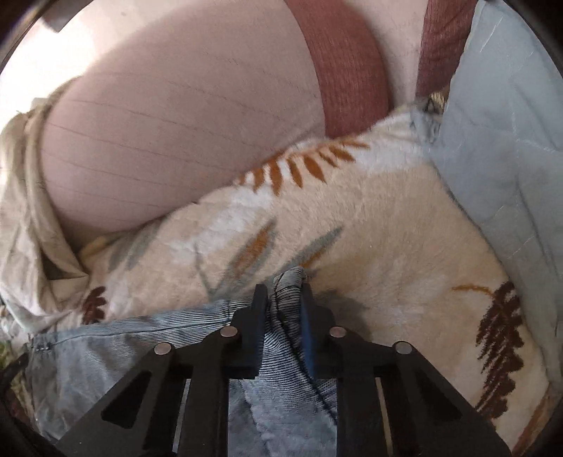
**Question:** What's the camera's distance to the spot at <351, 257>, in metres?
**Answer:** 0.131 metres

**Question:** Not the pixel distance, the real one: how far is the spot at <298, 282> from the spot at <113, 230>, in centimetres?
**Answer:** 25.2 centimetres

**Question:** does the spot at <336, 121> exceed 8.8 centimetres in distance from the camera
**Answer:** yes

